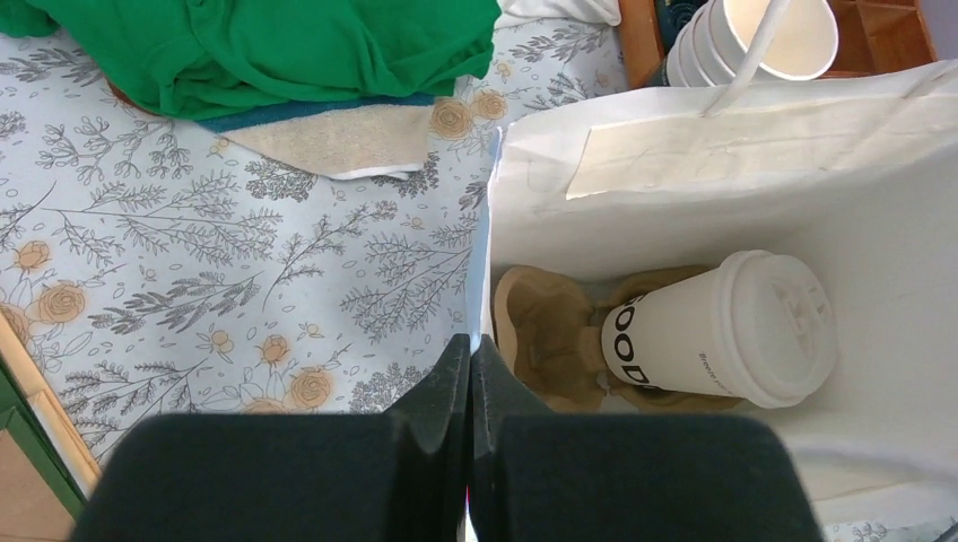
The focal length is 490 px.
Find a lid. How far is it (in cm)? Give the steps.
Position in the image: (783, 341)
Edge pixels: (779, 255), (781, 405)
Size in the image = √((781 − 779)² + (405 − 255)²) = 150 px
Physical size ≈ 8.1 cm
Distance from the camera = focal length × physical size ÷ size in the image = 490 × 8.1 ÷ 150 = 26.5 cm
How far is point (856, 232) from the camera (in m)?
0.25
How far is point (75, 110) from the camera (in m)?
0.36
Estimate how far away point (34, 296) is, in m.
0.33
